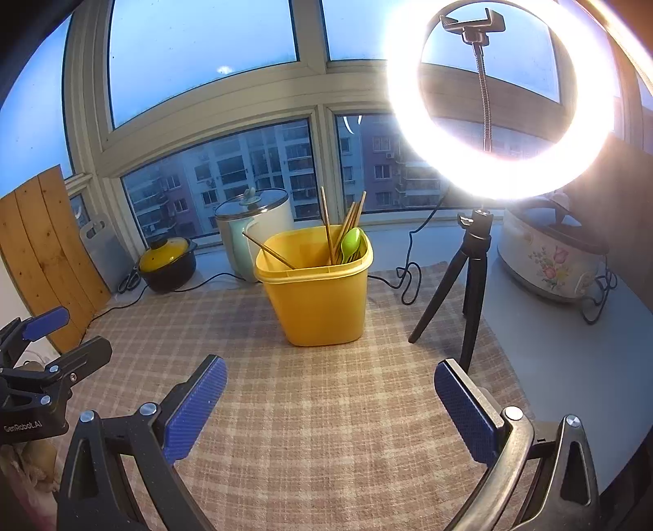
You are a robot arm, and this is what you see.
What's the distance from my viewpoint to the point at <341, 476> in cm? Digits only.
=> 21.1
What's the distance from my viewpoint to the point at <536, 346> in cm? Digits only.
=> 28.9
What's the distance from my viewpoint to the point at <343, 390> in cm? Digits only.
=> 30.0
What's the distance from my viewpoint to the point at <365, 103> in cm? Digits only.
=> 47.2
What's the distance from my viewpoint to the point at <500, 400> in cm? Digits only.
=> 24.2
